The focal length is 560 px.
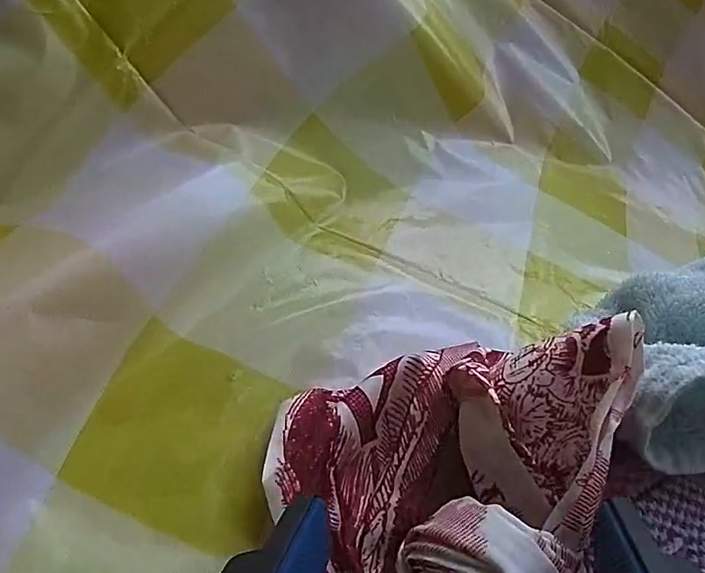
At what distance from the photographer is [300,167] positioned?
214 mm

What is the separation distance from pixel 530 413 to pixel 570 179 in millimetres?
203

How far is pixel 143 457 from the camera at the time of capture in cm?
13.4

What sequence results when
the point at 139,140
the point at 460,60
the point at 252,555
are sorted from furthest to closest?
the point at 460,60, the point at 139,140, the point at 252,555

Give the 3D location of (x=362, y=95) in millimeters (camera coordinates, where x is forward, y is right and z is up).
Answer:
(230, 2, 82)

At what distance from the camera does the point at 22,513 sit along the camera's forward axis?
0.368ft

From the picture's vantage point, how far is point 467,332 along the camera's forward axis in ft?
0.63

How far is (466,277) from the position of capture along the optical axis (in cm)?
21.2

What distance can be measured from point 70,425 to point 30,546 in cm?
3.4

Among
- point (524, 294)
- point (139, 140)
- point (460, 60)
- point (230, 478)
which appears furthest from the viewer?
point (460, 60)

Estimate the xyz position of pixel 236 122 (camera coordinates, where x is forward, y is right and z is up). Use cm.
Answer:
(20.1, -4.5, 6.2)

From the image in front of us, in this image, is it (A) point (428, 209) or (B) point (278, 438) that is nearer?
(B) point (278, 438)

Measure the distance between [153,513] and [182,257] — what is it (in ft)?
0.25

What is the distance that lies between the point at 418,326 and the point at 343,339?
0.03 metres

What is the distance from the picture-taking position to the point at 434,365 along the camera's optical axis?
14.3 centimetres

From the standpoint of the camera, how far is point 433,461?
13.1cm

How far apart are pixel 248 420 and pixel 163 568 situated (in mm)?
48

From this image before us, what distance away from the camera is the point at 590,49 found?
1.059ft

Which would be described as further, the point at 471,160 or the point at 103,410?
the point at 471,160

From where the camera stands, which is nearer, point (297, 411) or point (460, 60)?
point (297, 411)

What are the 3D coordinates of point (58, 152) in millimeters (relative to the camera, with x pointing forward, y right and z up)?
(155, -94, 44)

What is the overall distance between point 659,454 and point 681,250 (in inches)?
8.18

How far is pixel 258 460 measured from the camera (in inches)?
5.59
